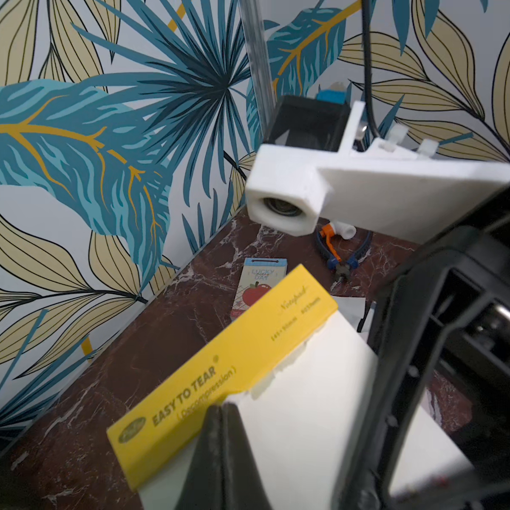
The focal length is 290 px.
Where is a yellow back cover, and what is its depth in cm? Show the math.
Position in the image: (242, 355)
Edges: (119, 461), (320, 285)
Size in pixels = √((320 − 119)² + (461 − 285)²) = 267 px
Physical size ≈ 9.0 cm
Distance from the camera = focal length × physical size / size in pixels = 290 × 9.0 / 267 = 9.8 cm
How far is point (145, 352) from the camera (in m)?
0.576
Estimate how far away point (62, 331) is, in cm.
56.0
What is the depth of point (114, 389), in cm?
54.0
